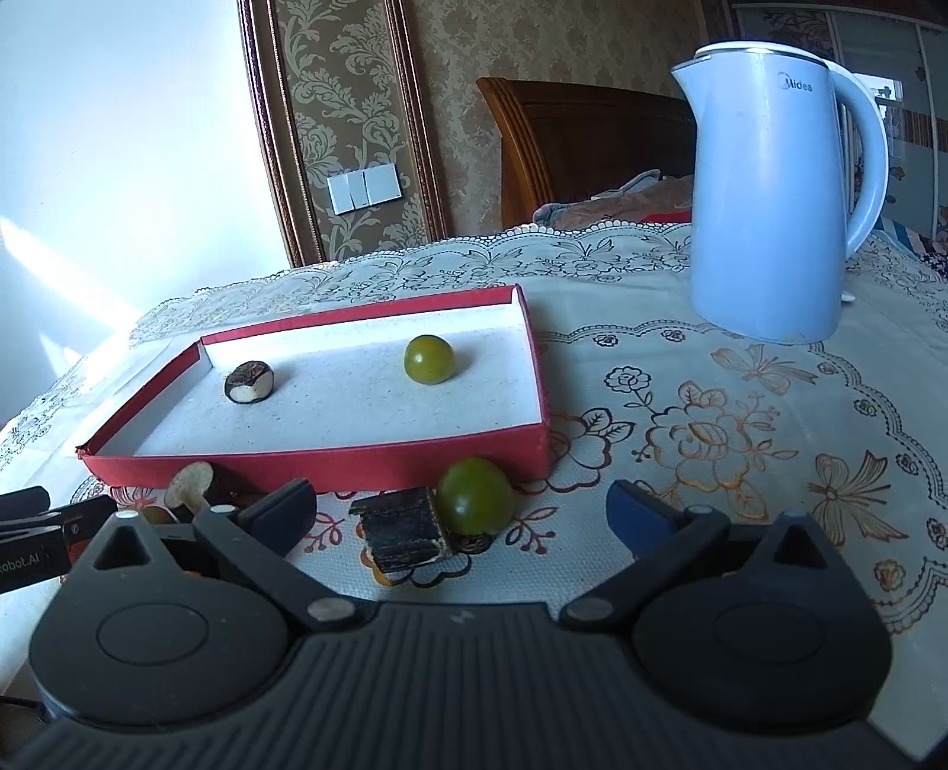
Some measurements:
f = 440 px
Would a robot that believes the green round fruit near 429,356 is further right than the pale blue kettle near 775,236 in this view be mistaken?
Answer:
yes
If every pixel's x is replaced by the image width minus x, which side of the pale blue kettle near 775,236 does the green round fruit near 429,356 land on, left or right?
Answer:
right
